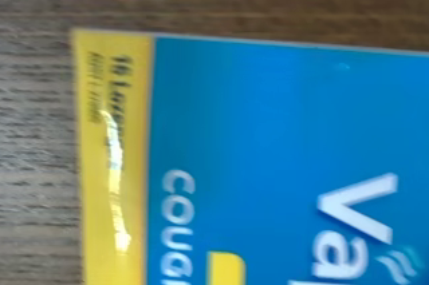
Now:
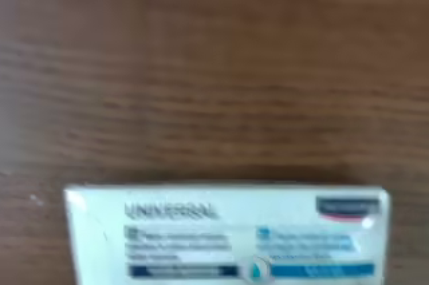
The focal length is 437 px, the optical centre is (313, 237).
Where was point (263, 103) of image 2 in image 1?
out of view
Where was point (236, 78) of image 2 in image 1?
out of view
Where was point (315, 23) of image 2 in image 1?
out of view
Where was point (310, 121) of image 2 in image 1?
out of view
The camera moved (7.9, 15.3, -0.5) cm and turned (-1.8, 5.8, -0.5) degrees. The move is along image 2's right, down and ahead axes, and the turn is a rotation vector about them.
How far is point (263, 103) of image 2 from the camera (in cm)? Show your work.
In image 1: out of view, so can't triangulate
Depth ≈ 14.0 cm
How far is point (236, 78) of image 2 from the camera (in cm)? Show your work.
In image 1: out of view, so can't triangulate
Depth ≈ 13.8 cm
